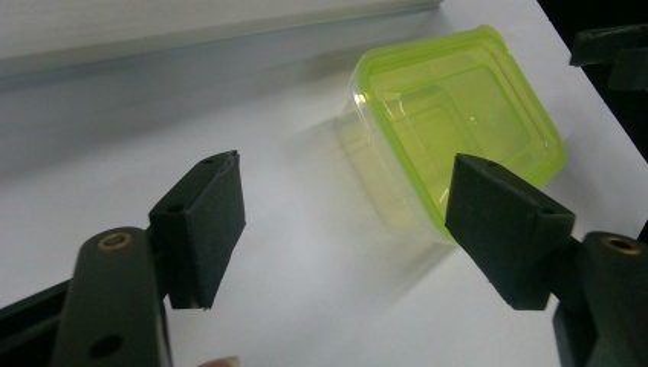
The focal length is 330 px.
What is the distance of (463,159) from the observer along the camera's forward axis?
0.323ft

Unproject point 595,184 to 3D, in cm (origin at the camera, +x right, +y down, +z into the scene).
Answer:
(28.1, 0.0, 34.1)

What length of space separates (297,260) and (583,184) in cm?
31.8

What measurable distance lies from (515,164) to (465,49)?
8.3 cm

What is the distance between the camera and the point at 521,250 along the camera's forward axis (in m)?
0.075

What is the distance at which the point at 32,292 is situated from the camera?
11.9 centimetres

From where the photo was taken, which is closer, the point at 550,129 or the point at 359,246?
the point at 359,246

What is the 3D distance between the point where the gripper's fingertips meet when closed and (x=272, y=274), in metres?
0.078

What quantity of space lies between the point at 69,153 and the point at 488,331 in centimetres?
25.0

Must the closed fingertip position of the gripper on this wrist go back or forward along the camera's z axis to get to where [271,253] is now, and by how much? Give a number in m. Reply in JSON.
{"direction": "forward", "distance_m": 0.056}

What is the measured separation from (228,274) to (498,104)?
0.665ft

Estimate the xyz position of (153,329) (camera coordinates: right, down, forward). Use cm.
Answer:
(-2.5, 2.2, 4.9)

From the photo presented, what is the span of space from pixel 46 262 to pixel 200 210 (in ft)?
0.307

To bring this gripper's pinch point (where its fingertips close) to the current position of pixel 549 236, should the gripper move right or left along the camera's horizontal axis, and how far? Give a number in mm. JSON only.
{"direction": "right", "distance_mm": 45}

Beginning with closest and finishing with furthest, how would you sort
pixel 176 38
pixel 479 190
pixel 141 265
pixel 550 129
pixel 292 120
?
1. pixel 141 265
2. pixel 479 190
3. pixel 176 38
4. pixel 292 120
5. pixel 550 129

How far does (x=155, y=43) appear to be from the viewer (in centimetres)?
16.2

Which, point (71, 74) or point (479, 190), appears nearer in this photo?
point (479, 190)

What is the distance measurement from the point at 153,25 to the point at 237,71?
0.150 feet

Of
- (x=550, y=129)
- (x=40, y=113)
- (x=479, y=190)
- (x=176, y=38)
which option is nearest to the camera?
(x=479, y=190)

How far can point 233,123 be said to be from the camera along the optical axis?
177 millimetres

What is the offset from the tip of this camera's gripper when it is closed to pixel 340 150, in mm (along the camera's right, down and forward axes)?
(5, -16, 96)

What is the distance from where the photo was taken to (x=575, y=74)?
1.346ft

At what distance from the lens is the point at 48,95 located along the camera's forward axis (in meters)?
0.141

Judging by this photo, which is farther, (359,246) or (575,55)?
(575,55)

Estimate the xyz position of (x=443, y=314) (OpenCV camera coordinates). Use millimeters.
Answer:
(73, 79, 200)

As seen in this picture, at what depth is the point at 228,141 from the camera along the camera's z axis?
173mm

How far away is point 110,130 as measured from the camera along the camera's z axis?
0.148 meters
